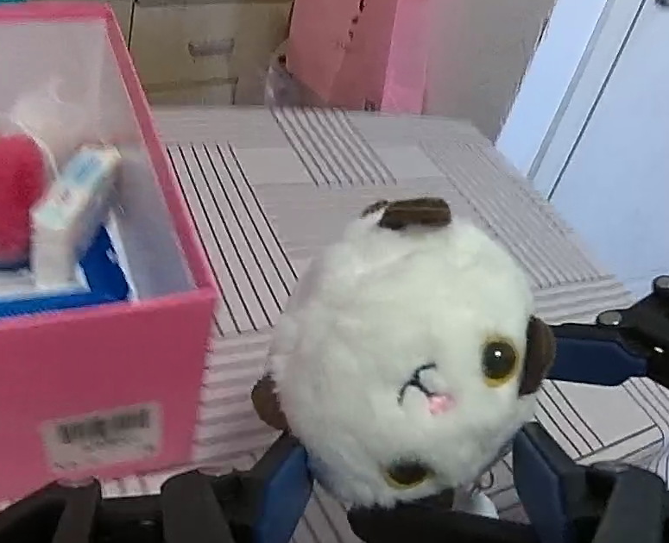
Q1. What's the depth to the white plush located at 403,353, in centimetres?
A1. 13.8 centimetres.

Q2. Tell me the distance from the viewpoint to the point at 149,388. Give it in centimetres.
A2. 23.4 centimetres.

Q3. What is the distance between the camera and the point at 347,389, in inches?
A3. About 5.5 inches from the camera.

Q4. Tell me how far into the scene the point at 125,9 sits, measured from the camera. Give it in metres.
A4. 1.096 metres, roughly.

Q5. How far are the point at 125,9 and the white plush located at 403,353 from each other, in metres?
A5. 1.161 metres

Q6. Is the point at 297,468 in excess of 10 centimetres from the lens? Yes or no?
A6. yes

